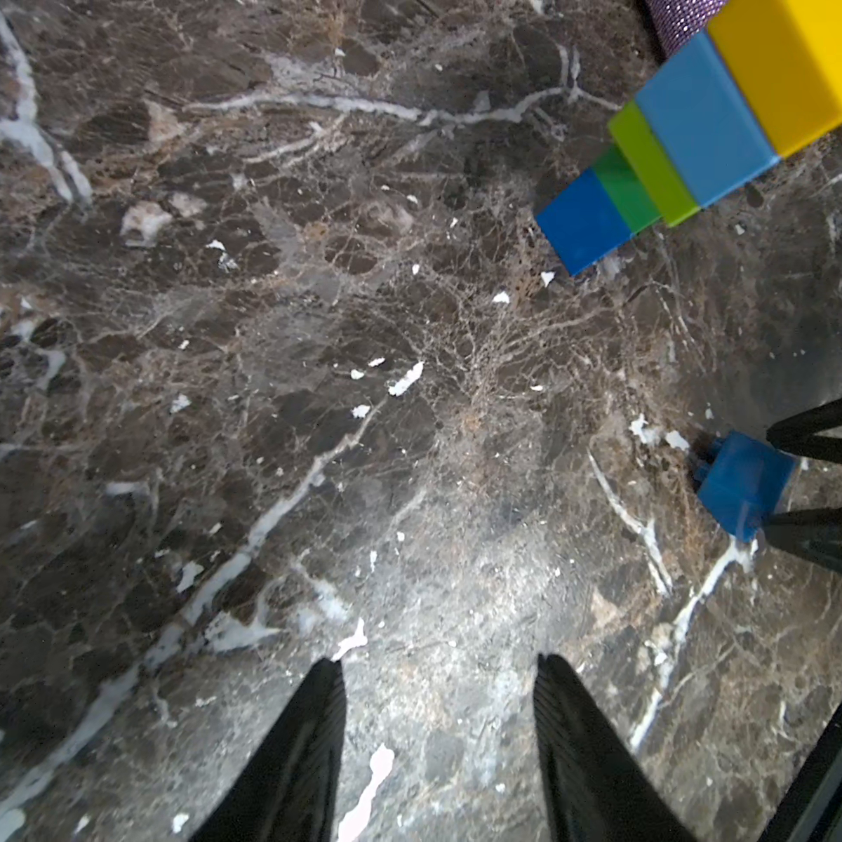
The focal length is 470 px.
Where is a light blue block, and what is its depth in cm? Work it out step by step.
Pixel: (694, 107)
Edges: (667, 61), (741, 185)
Size in pixels = √((741 - 667)² + (185 - 61)²) = 144 px
Real size ≈ 3.1 cm
Depth = focal length · real size / size in pixels = 470 · 3.1 / 144 = 10.1 cm
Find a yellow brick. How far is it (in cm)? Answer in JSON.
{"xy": [816, 57], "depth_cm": 8.9}
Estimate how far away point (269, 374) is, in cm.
16.6
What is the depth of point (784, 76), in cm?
9.4
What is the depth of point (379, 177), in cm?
19.6
